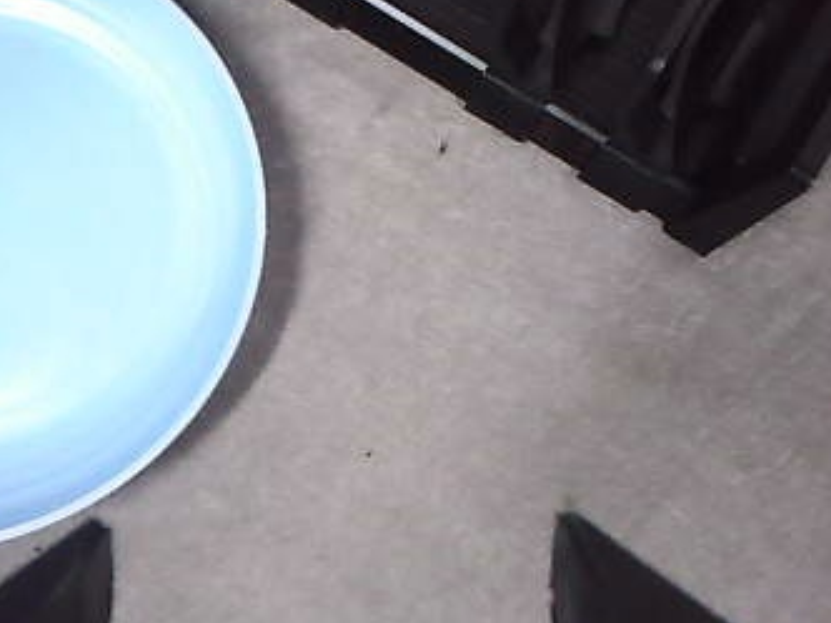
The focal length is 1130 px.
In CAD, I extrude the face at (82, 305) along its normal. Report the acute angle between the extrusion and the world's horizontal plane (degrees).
87 deg
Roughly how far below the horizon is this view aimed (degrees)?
77 deg
